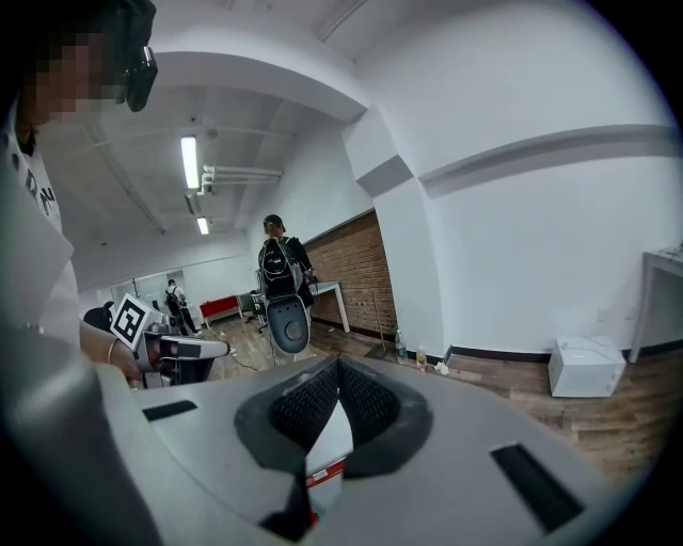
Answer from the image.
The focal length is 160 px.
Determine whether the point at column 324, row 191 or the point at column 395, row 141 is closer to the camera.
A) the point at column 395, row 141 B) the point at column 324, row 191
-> A
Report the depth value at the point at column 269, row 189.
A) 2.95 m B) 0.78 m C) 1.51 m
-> A
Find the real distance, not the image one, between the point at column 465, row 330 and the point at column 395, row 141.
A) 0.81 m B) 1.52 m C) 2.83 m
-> B
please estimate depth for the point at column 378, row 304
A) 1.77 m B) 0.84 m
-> A
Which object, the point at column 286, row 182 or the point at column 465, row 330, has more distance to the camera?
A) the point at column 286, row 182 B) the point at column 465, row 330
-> A
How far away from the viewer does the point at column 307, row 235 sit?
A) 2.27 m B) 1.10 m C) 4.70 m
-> A
